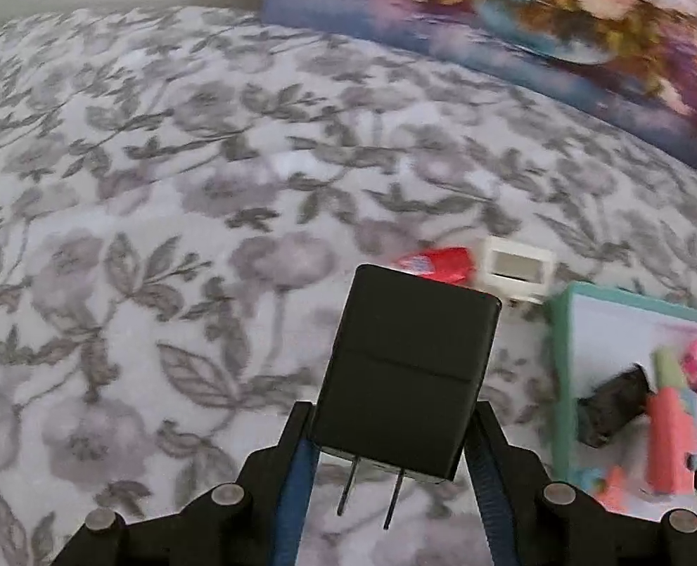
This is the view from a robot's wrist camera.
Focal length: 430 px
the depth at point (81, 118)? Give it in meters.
Looks like 0.335 meters.
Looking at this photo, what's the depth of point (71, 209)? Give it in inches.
11.1 inches, roughly.
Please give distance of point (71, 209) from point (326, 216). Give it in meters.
Roughly 0.201 meters in a straight line.
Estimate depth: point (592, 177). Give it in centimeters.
Point (592, 177) sits about 36.2 centimeters away.
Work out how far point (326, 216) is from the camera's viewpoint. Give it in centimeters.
30.1 centimeters, roughly.
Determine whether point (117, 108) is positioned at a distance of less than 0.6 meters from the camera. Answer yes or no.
Yes.
